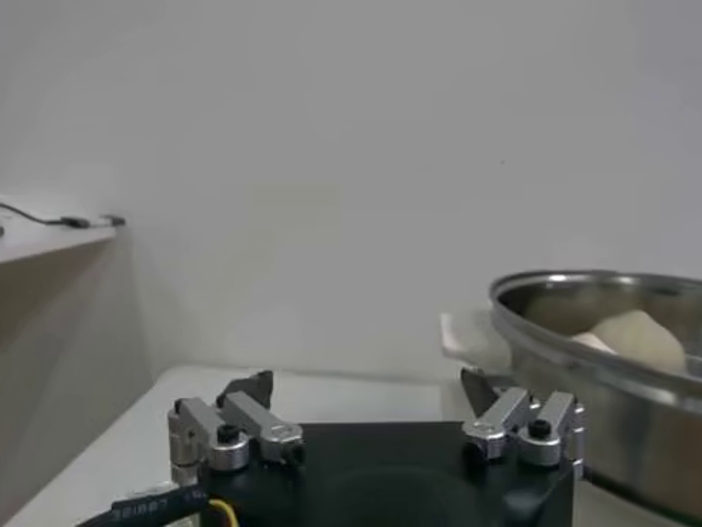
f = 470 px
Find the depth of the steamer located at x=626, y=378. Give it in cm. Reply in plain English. From the viewpoint of this photo, the steamer located at x=626, y=378 is 23 cm away.
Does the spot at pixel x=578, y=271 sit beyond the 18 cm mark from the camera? Yes.
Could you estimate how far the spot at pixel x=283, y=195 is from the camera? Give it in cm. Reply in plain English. The estimated depth of the spot at pixel x=283, y=195 from the camera is 67 cm.
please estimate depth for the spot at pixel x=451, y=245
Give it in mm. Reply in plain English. The camera sees the spot at pixel x=451, y=245 at a depth of 666 mm.
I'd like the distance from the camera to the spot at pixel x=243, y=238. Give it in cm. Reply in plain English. The estimated depth of the spot at pixel x=243, y=238 from the camera is 69 cm.
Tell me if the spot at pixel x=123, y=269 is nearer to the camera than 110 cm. Yes.
